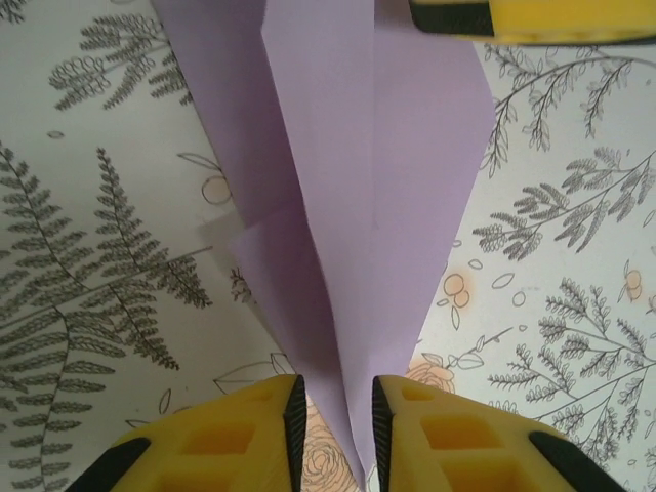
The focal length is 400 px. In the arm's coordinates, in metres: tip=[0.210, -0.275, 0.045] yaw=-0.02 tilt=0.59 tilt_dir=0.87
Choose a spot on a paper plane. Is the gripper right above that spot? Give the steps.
Paper plane: pixel (369, 205)
Spot straight below the gripper: (298, 357)
Gap right in the picture ≈ 0.024 m
Gap up in the picture ≈ 0.047 m
Picture right, in the arm's axes = (cos(yaw), sin(yaw)) = (cos(-0.02), sin(-0.02)) = (1.000, -0.020)
Picture up, in the arm's axes = (-sin(yaw), cos(yaw)) = (0.020, 1.000)
Move = gap right × picture right + gap up × picture up = 0.024 × (1.000, -0.020) + 0.047 × (0.020, 1.000) = (0.025, 0.047) m
Target = tip + move = (0.210, -0.275) + (0.025, 0.047) = (0.235, -0.228) m
Length of the move = √(0.025² + 0.047²) = 0.053 m
Lined up (within 0.02 m)? 0.053 ≥ 0.02, so no
